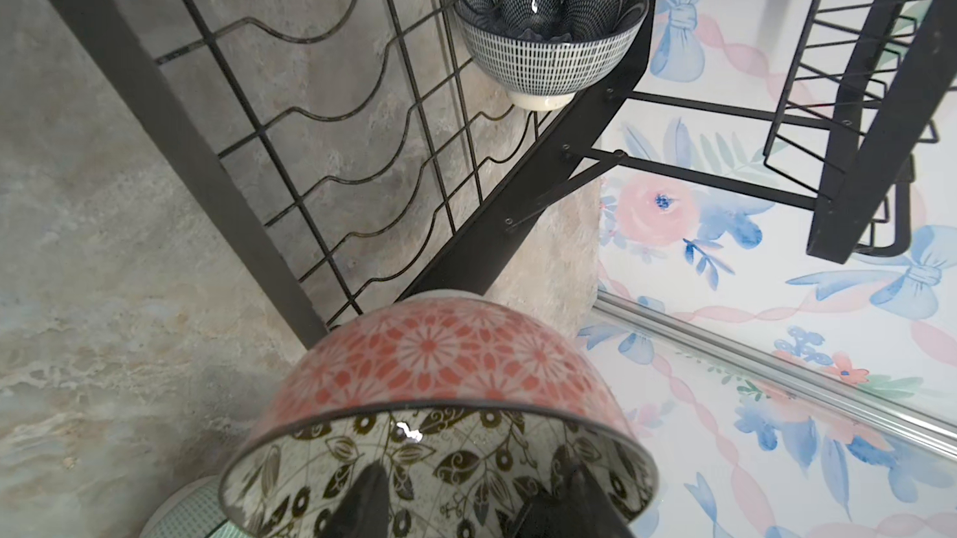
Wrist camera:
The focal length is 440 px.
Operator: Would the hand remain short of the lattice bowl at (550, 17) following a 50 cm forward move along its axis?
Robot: No.
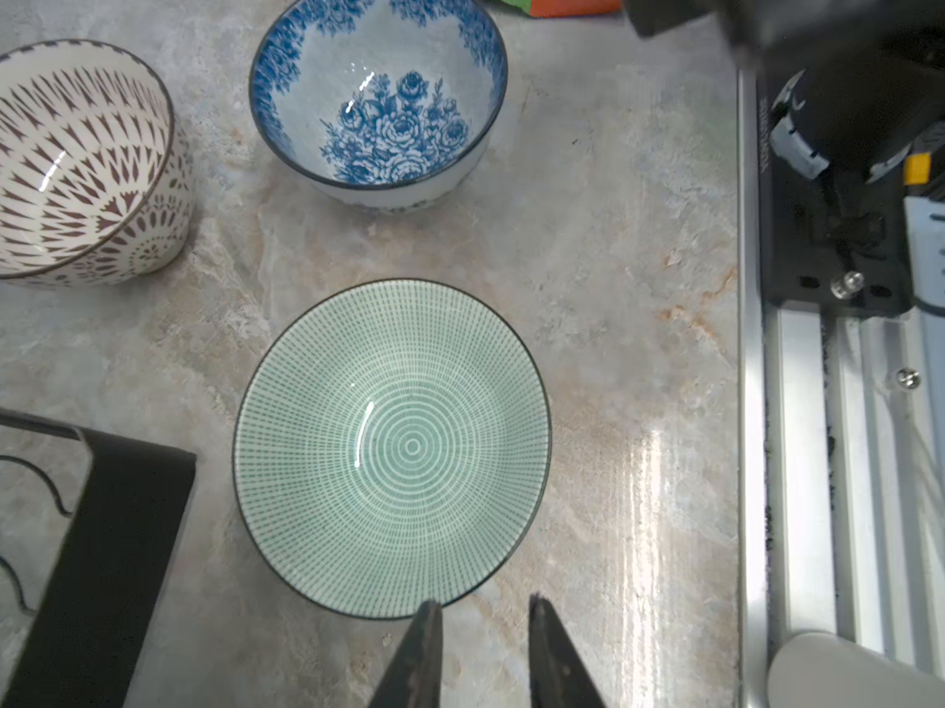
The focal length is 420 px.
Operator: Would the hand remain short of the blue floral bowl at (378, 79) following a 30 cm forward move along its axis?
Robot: No.
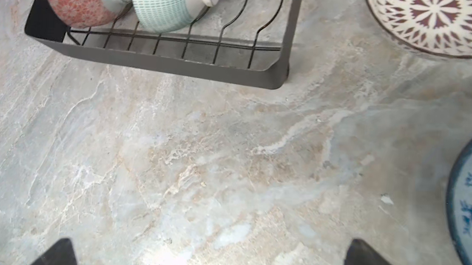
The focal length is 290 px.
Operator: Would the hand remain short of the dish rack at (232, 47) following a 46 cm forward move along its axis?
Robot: No.
